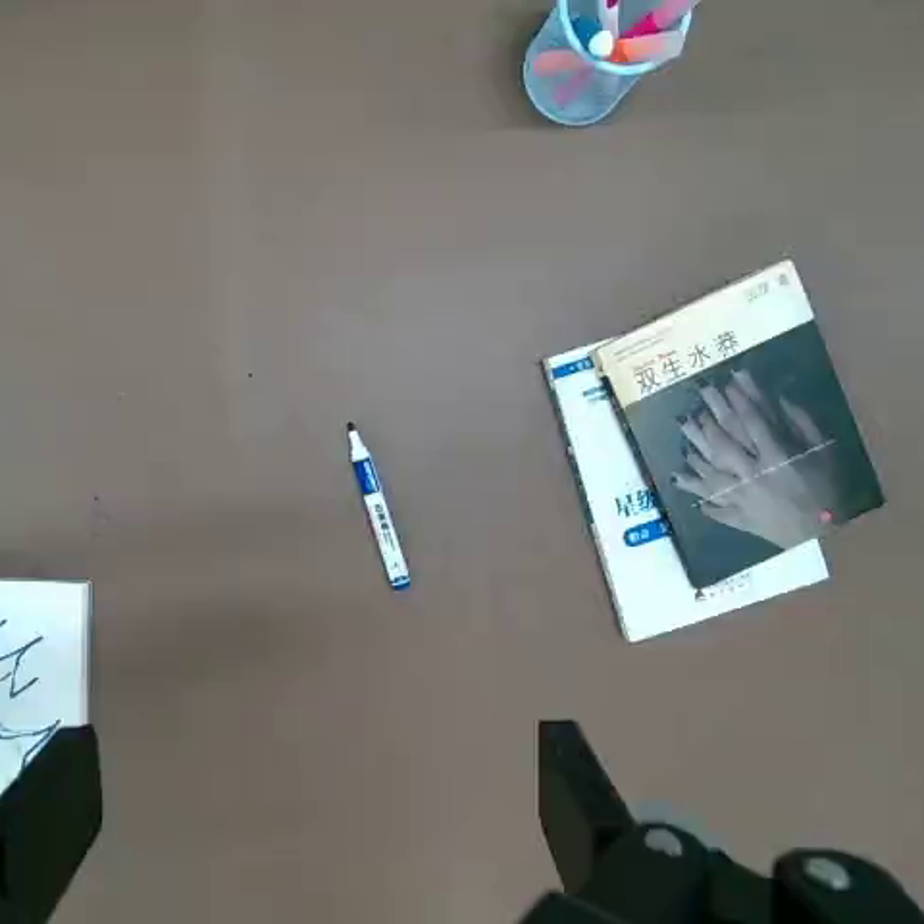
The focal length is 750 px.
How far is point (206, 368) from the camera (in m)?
0.58
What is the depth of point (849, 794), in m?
0.62
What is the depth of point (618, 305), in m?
0.59
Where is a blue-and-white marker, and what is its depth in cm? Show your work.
Location: (366, 472)
Endpoints: (350, 423), (402, 588)
Span in pixels = √((402 - 350)² + (588 - 423)²) = 173 px
Real span ≈ 13.6 cm
Distance = focal length · real span / span in pixels = 750 · 13.6 / 173 = 59.0 cm
